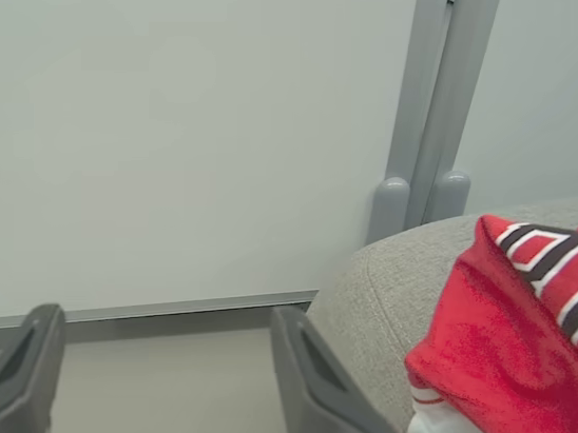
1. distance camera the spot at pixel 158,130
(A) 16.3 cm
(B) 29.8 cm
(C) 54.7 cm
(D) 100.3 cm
C
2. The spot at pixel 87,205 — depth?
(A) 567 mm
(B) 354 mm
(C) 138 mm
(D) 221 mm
A
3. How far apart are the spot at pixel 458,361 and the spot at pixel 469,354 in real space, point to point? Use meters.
0.005 m
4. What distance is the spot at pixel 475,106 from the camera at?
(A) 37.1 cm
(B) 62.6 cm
B
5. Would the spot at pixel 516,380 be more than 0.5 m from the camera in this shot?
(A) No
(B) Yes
A
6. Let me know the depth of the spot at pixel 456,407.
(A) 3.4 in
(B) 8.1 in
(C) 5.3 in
B
